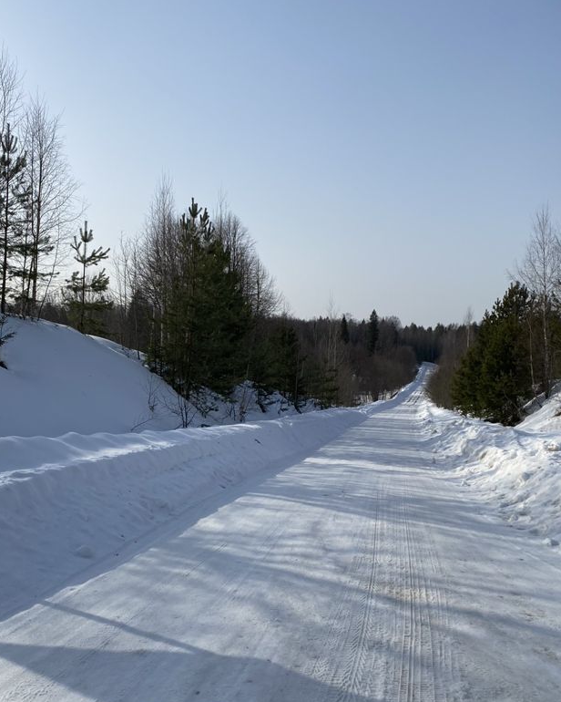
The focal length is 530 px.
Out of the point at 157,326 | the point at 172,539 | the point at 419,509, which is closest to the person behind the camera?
the point at 172,539

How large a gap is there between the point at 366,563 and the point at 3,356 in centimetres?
1862

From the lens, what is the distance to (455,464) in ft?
43.2

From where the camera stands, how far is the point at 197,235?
1031 inches

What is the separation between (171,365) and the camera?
26.0m

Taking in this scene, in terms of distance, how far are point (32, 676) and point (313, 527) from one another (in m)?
3.90

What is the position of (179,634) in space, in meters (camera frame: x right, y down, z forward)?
(-0.67, 1.90, 3.47)

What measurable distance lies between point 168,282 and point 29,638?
28118 mm

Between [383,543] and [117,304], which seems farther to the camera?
[117,304]

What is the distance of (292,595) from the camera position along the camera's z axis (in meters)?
4.20

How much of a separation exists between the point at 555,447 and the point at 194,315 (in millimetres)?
16867

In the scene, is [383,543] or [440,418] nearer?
[383,543]

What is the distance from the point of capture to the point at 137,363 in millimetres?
27803

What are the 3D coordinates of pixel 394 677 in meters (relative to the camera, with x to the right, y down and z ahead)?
(0.65, 1.87, 3.01)

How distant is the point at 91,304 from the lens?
102ft

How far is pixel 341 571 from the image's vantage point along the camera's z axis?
15.9 ft

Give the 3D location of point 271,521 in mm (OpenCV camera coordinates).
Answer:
(-112, 2152, 6641)

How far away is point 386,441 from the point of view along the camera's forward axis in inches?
773

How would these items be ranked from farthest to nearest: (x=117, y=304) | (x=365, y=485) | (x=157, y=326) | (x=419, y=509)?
1. (x=117, y=304)
2. (x=157, y=326)
3. (x=365, y=485)
4. (x=419, y=509)

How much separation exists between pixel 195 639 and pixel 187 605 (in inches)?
22.3

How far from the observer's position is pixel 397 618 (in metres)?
3.85

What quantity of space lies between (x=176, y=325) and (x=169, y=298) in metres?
1.49
